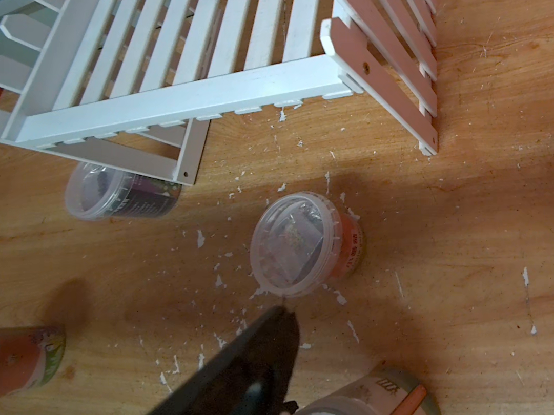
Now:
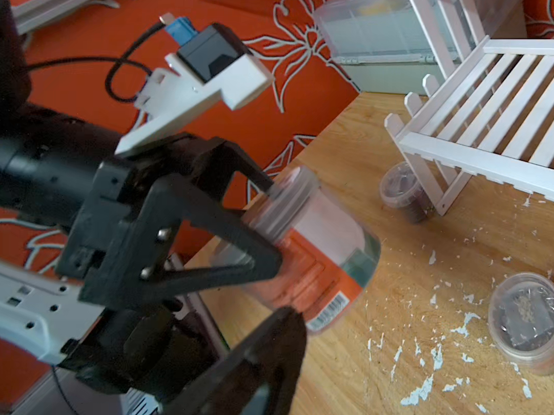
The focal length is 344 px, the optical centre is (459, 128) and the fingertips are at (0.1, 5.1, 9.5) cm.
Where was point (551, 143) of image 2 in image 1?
[229, 38]
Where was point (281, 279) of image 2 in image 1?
out of view
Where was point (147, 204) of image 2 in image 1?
out of view
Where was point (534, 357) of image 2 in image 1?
[313, 278]
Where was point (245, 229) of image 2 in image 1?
out of view
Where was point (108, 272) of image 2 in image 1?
out of view
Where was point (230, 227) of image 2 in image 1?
out of view
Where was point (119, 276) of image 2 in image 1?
out of view
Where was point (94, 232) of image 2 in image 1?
out of view
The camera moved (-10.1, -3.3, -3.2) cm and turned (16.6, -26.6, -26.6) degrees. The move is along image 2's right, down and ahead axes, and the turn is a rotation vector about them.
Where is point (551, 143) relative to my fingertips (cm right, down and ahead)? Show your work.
Match in image 1: (229, 38)
Lens distortion: small
Corrected for the turn = (229, 38) rotated by (-16.6, 26.6, 26.6) degrees = (447, 101)
Parallax in x = 447 - 551 = -104 px
Pixels from centre = 447 - 459 = -12 px
Depth = (focal length * move right - pixels from centre * move ahead) / parallax = (344 * (-10.1) - (-12) * (-3.2)) / (-104) = (-3474.4 - 38.4) / (-104) = -3512.8 / (-104) = 33.8 cm
Right of the camera = (x - centre x) * depth / focal length = (551 - 459) * 33.8 / 344 = 9.0 cm
Down from the camera = (y - centre y) * depth / focal length = (143 - 128) * 33.8 / 344 = 1.5 cm
From the fingertips = (right, down, depth) - fingertips = (9.0, 1.5, 33.8) - (0.1, 5.1, 9.5) = (8.9, -3.6, 24.3) cm
Between the fingers? no
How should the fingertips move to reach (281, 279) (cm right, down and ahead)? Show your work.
Match in image 1: out of view, so can't triangulate
Depth by eye: about 22.1 cm
Right of the camera: about -11.4 cm
Down from the camera: about 9.1 cm
From the fingertips = (right, down, depth) - fingertips = (-11.4, 9.1, 22.1) - (0.1, 5.1, 9.5) = (-11.5, 4.0, 12.6) cm
Between the fingers? no
